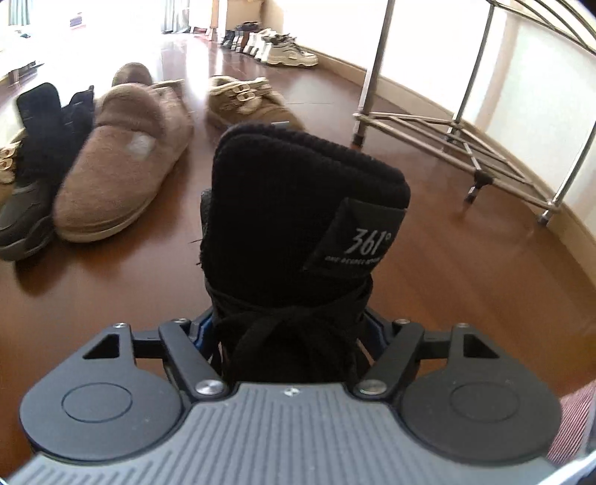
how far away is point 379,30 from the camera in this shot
About 37.4 cm.
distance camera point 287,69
About 97.1 cm.
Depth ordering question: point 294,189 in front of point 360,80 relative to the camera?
Yes.
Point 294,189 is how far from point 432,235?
About 34.6 cm.
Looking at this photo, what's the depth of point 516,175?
About 51.4 cm.
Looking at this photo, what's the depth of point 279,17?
About 129.9 cm.
